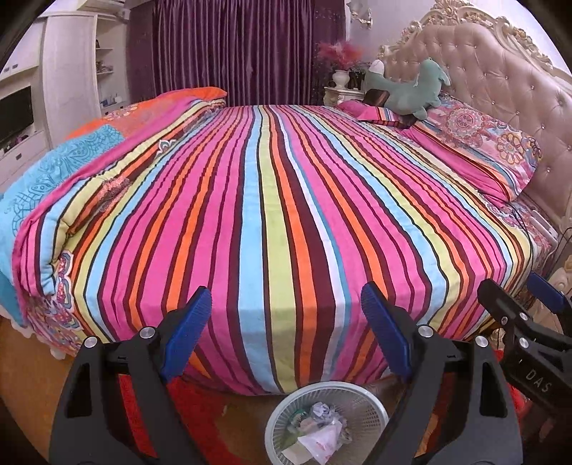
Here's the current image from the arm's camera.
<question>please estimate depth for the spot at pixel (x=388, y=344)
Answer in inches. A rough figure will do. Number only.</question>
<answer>3</answer>
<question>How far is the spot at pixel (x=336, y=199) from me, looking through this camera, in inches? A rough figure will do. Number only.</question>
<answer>16</answer>
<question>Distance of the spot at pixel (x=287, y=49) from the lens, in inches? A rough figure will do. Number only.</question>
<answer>83</answer>
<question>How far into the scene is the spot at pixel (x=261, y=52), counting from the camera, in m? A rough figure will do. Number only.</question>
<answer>2.11</answer>
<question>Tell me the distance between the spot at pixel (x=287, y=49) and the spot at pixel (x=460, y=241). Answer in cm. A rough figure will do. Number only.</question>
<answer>299</answer>
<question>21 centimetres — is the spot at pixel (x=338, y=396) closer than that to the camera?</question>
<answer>no</answer>
